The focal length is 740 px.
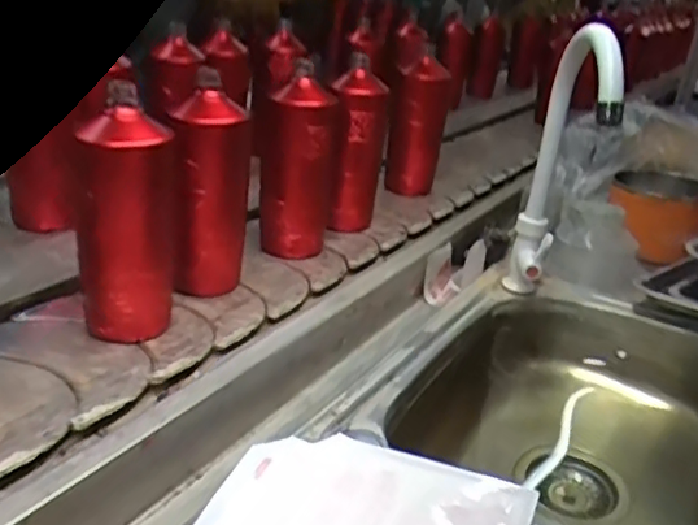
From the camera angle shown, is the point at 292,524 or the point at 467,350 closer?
the point at 292,524

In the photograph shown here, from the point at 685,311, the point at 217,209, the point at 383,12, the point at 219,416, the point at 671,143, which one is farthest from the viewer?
the point at 383,12

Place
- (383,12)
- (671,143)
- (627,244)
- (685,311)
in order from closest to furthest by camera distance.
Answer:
1. (685,311)
2. (627,244)
3. (671,143)
4. (383,12)

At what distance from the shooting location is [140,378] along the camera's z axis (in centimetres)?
59.1

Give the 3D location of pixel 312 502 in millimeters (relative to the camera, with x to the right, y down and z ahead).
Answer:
(-25, 162, 502)

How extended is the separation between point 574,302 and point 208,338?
477 millimetres

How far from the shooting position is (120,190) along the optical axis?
1.976 ft

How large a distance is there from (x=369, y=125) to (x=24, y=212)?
415mm

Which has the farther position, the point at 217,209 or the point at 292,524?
the point at 217,209

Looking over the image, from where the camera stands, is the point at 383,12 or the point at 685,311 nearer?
the point at 685,311

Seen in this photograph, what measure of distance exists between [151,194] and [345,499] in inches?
11.56

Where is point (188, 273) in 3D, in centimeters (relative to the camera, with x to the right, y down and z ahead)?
(-15.7, 1.1, 72.8)

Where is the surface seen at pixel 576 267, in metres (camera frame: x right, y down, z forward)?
(0.281, 0.006, 0.916)

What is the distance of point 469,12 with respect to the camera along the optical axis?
2.361 meters

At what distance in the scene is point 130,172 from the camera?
0.598 meters

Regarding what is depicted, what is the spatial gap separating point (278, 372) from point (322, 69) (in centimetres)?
200.1

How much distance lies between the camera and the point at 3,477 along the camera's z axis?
0.471m

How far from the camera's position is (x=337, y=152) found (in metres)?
0.883

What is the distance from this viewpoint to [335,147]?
2.854 feet

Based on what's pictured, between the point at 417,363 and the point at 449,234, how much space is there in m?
0.269

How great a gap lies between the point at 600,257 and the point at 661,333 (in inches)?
4.41

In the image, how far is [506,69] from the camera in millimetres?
2132

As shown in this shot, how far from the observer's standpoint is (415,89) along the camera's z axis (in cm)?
108.1
